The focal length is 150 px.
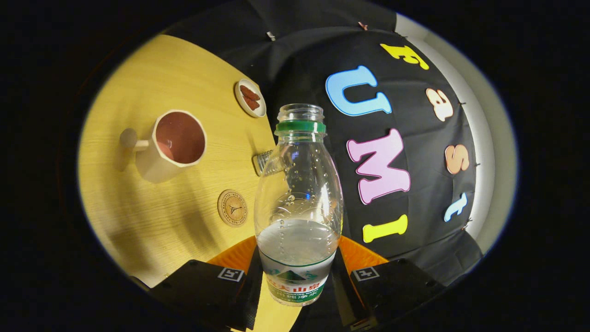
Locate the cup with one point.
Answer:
[173, 144]

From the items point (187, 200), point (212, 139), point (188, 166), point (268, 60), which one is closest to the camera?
point (188, 166)

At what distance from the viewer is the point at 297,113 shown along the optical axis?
91 mm

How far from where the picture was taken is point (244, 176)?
403 millimetres

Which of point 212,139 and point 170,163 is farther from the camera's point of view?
point 212,139

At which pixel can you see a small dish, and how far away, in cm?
(250,98), 58.3 cm

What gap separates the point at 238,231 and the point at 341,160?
1.769 ft

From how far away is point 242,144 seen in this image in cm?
46.2

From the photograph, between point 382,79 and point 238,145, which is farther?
point 382,79

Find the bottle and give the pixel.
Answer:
(298, 207)

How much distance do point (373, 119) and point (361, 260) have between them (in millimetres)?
700

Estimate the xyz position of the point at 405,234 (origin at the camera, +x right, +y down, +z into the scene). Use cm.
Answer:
(63.3, 42.8, 65.8)

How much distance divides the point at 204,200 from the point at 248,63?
98.1 centimetres

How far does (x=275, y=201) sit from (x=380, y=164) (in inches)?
26.36

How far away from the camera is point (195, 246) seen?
0.182 m

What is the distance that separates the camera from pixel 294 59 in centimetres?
63.5

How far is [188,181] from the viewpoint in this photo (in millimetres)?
234

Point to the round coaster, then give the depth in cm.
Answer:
[232,207], 30.7 cm

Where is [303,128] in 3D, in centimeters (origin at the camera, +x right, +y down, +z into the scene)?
(0.3, -3.0, 8.9)

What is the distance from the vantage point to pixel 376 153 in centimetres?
62.4

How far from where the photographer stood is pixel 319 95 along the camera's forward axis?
0.642m

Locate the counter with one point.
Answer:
[138,221]
